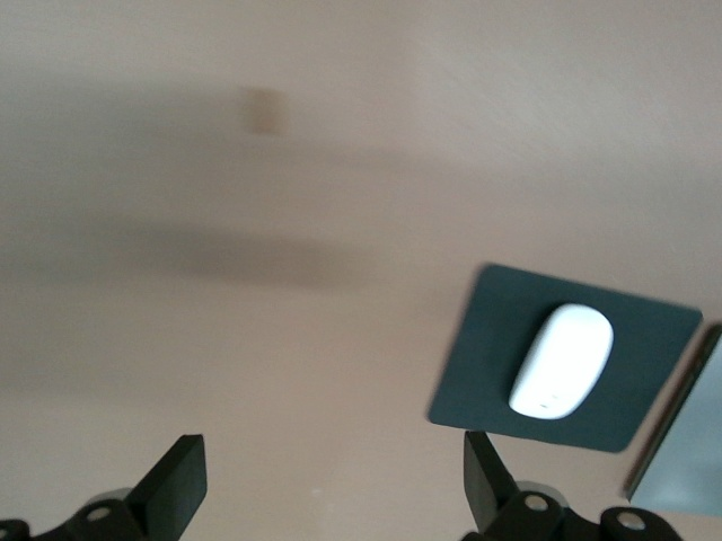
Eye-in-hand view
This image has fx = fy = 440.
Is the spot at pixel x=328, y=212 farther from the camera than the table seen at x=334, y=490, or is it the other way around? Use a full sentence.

Of the spot at pixel x=328, y=212 and the table seen at x=334, y=490, the camera is farther from the table seen at x=334, y=490.

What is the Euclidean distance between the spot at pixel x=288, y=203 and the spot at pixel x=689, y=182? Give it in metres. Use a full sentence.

The actual distance between the spot at pixel x=288, y=203 and the spot at pixel x=689, y=182 is close to 0.300 m.

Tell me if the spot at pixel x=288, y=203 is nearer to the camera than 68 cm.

yep

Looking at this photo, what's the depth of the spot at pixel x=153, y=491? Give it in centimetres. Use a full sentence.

The spot at pixel x=153, y=491 has a depth from the camera of 11.4 cm.

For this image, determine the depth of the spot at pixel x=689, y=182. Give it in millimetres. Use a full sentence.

The spot at pixel x=689, y=182 has a depth from the camera of 324 mm.

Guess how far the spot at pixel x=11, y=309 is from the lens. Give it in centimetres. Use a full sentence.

The spot at pixel x=11, y=309 has a depth from the camera of 34.1 cm.

